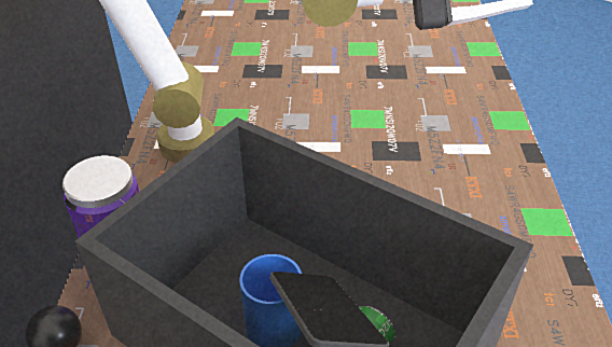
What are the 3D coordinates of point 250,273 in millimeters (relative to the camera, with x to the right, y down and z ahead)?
(-64, 115, 687)

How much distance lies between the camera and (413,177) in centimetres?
92.7

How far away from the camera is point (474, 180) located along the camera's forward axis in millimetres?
921

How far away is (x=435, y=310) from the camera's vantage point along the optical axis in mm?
724

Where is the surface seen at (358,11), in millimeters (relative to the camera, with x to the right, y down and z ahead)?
(116, -363, 1343)

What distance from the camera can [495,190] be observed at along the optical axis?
0.90 m

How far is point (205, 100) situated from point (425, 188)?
0.43 m

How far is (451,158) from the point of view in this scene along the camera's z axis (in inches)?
37.75

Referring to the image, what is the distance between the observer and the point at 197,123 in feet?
3.09

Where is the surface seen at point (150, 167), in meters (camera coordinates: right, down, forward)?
(-0.250, -0.010, 0.948)

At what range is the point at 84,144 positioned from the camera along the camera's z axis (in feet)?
4.80

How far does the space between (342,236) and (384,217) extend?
3.34 inches

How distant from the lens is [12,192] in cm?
112.0

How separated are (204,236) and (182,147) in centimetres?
20.6

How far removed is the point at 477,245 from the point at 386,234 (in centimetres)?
11.2

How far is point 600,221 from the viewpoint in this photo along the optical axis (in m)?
1.78

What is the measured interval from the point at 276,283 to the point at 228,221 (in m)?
0.22
